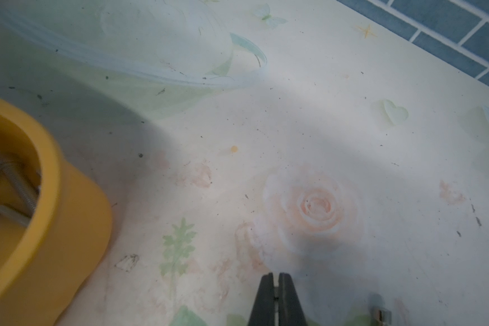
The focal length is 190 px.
Please estimate the fingertips' distance from the thin silver-grey metal screw at column 382, row 314.
[A] 204 millimetres
[B] 98 millimetres
B
Please estimate the fingertips' distance from the shallow yellow-orange plastic storage box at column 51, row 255.
[A] 93 millimetres
[B] 44 millimetres
[C] 31 millimetres
[D] 64 millimetres
A
